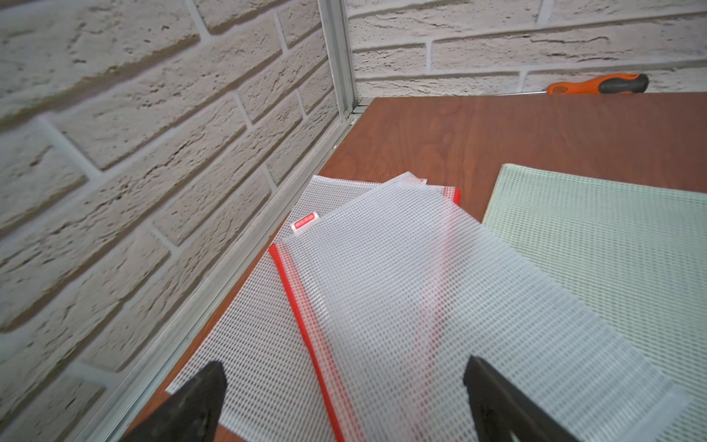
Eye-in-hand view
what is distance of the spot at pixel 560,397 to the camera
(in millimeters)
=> About 134 millimeters
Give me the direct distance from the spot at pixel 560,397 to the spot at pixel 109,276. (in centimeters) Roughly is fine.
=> About 33 centimeters
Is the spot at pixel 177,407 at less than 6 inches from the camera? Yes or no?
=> Yes
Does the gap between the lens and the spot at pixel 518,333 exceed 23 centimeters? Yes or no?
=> No
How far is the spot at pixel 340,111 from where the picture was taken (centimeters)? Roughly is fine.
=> About 46 centimeters
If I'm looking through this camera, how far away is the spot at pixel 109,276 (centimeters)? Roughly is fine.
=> About 21 centimeters
